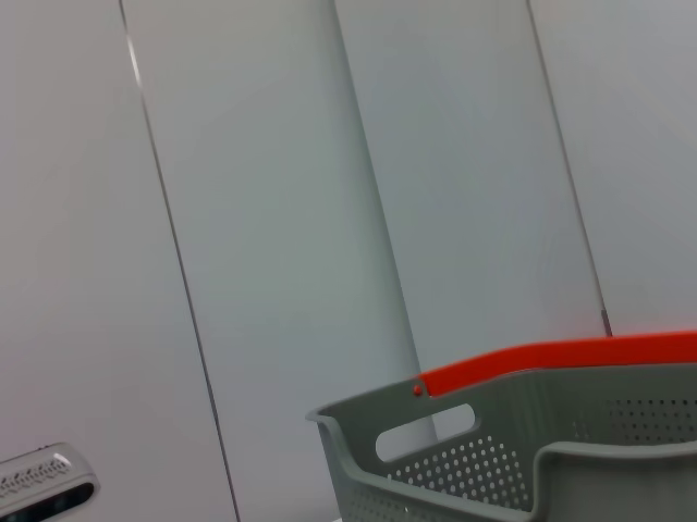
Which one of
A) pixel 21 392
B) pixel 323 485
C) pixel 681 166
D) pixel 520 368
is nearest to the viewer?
pixel 681 166

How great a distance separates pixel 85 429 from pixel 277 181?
398 mm

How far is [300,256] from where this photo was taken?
3.018ft

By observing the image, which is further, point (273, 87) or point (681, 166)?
point (273, 87)

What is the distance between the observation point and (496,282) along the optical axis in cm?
71.0

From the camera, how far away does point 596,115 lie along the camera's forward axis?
1.835 ft

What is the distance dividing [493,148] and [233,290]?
396 millimetres

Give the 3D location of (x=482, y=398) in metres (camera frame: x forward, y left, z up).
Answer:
(0.623, -0.120, -0.128)

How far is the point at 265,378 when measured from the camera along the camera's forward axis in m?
0.884

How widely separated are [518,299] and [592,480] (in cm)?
41.8

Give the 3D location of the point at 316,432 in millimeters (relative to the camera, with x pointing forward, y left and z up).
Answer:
(901, 53, -231)

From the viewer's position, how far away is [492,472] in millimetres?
613

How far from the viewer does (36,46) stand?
81.6cm

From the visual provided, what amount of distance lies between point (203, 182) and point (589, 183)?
0.507 metres

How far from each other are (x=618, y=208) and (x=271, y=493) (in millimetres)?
573

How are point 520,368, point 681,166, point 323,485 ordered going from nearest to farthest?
1. point 681,166
2. point 520,368
3. point 323,485

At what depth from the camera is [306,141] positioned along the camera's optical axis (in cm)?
94.0

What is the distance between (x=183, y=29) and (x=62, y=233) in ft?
1.037

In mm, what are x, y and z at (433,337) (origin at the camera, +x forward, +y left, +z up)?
(845, -101, -95)

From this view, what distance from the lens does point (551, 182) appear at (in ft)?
2.018

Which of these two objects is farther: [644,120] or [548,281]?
[548,281]

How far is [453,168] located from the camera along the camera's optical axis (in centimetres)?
74.5

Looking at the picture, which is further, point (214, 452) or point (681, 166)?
point (214, 452)
